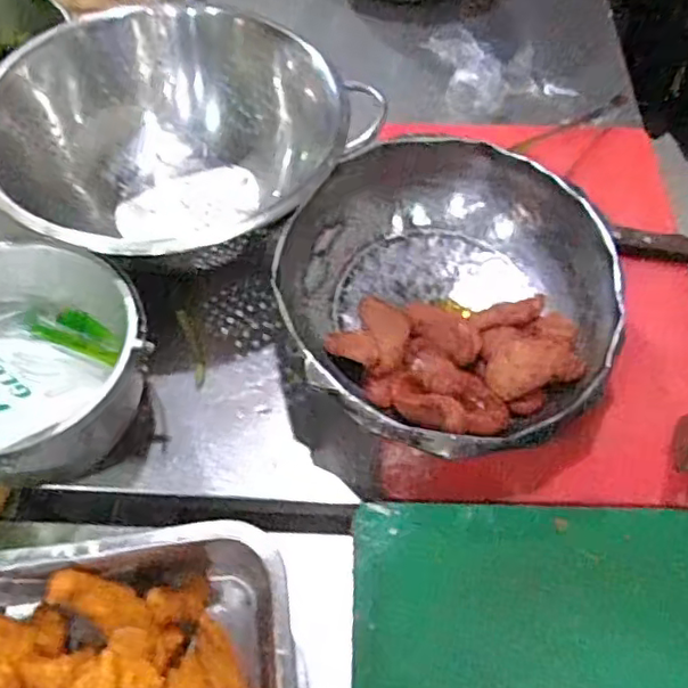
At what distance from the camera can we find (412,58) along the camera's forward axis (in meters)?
0.895

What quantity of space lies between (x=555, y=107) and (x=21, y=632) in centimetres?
79.6

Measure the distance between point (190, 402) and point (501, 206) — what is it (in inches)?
13.38

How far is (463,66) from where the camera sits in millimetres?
823

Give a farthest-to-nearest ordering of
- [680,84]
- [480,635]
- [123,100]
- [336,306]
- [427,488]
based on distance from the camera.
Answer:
[680,84]
[123,100]
[336,306]
[427,488]
[480,635]

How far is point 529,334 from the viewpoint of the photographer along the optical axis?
577mm

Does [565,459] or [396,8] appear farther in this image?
[396,8]

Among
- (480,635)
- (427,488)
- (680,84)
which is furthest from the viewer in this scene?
(680,84)

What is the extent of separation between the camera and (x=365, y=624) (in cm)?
46.5

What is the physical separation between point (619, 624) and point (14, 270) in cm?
54.5

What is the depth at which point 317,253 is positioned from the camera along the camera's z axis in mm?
620

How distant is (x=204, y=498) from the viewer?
56.5 centimetres

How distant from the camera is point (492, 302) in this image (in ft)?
2.071

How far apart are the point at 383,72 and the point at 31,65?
45.2 centimetres

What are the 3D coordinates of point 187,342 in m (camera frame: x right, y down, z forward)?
(-0.150, -0.002, 0.650)

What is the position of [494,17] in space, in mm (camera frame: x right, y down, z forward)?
(232, -502, 1046)

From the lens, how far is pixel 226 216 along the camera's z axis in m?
0.757

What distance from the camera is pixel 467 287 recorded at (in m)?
0.644

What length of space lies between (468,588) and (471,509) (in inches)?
2.30

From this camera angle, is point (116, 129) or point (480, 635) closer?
point (480, 635)

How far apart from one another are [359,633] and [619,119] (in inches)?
26.12

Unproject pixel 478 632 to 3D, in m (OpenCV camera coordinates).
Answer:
(0.093, 0.199, 0.469)

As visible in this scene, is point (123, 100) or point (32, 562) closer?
point (32, 562)
